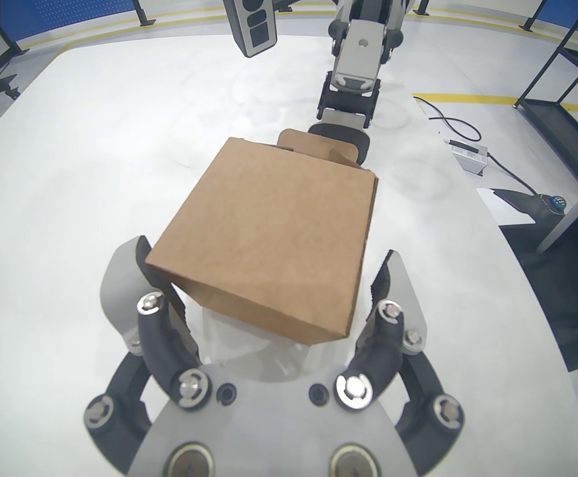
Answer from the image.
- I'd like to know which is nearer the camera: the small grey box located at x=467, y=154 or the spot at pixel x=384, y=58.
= spot at pixel x=384, y=58
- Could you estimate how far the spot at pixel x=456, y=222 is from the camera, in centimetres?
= 19.5
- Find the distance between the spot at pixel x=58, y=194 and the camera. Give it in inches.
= 7.7
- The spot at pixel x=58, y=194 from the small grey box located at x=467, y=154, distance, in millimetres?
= 1433
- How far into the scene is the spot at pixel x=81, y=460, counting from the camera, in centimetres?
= 10.5
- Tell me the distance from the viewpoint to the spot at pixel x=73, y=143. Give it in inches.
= 9.1
